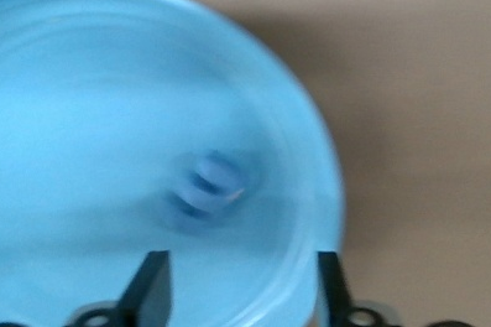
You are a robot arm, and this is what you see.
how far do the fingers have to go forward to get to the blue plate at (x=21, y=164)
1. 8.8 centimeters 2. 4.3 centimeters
2. 4.3 centimeters
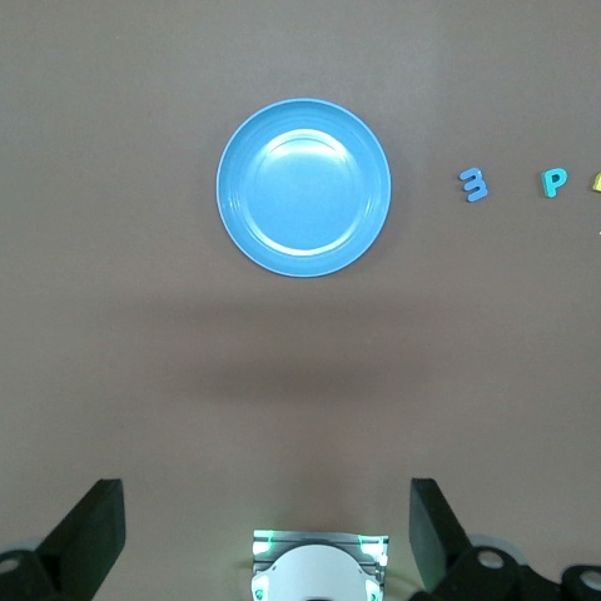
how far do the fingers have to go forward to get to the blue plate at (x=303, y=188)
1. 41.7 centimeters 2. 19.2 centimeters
1. 41.7 centimeters
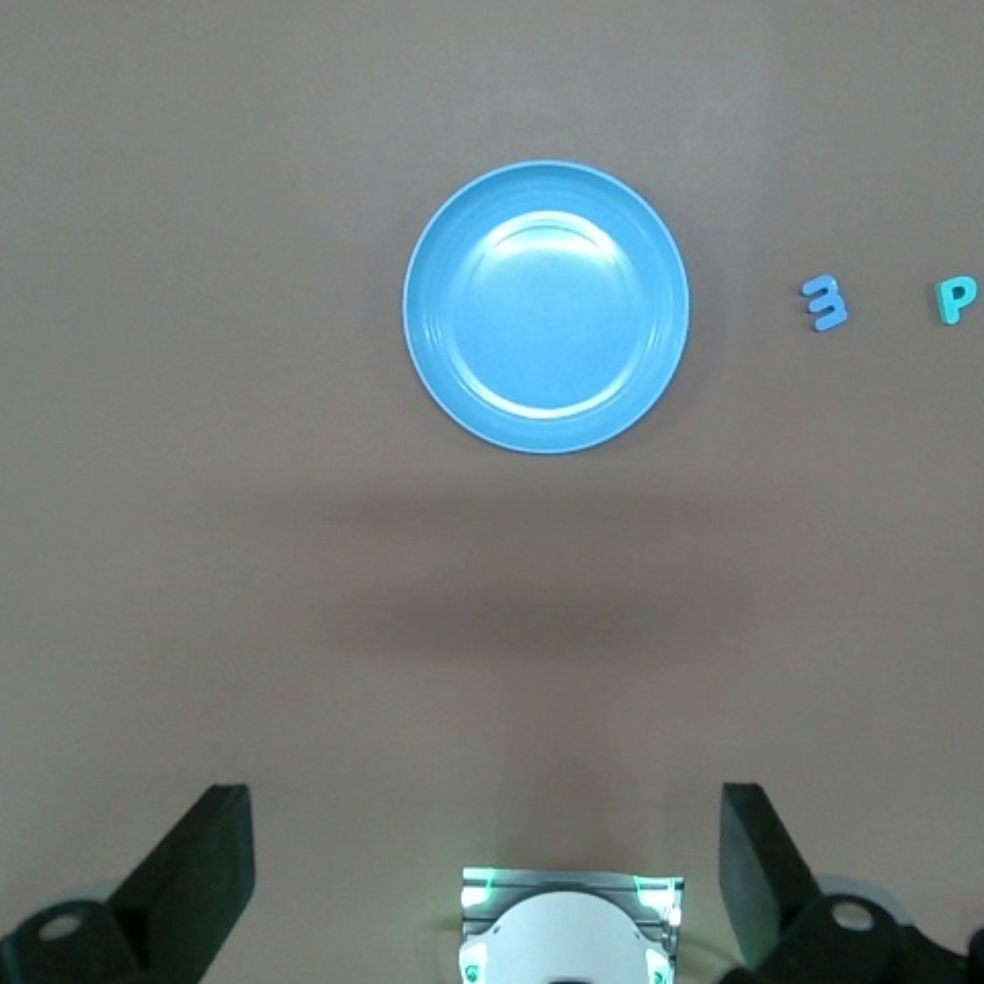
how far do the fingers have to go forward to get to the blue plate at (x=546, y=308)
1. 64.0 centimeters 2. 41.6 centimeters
2. 41.6 centimeters
